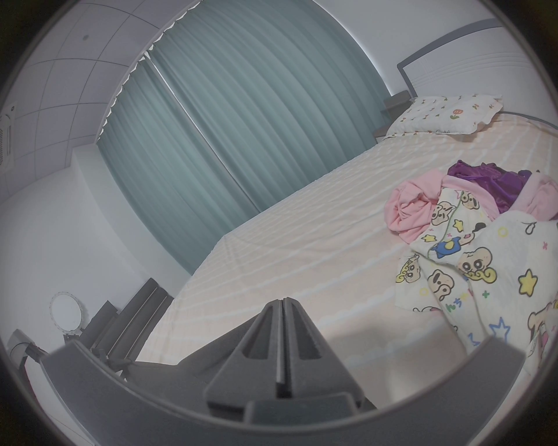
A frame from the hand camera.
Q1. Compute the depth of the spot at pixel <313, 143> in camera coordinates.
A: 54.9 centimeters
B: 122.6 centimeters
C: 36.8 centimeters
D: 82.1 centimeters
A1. B

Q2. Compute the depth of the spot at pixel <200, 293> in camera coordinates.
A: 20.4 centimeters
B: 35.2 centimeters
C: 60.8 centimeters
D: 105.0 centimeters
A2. C

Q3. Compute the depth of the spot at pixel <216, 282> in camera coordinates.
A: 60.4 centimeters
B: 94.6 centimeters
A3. A

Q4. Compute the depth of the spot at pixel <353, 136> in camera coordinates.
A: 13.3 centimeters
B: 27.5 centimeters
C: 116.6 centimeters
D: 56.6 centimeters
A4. C

